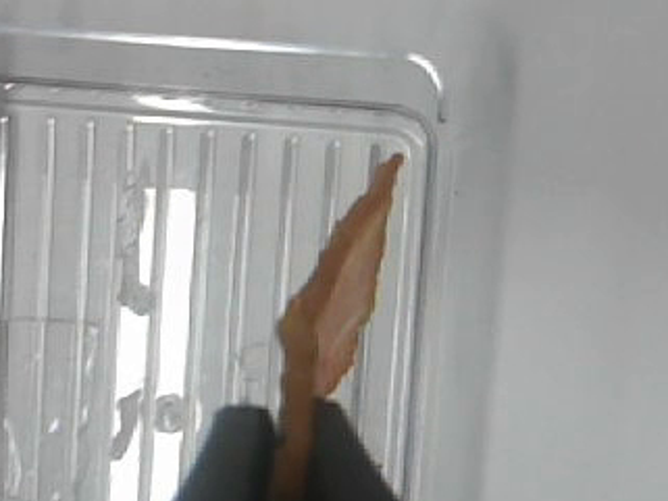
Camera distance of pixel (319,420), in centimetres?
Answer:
I'd say 11.3 centimetres.
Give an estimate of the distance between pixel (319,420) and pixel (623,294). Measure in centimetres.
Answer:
Roughly 17.1 centimetres.
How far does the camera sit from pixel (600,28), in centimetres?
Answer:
About 25.9 centimetres.
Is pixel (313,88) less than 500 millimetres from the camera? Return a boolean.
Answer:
true
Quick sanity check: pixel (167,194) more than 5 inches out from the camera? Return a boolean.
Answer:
true
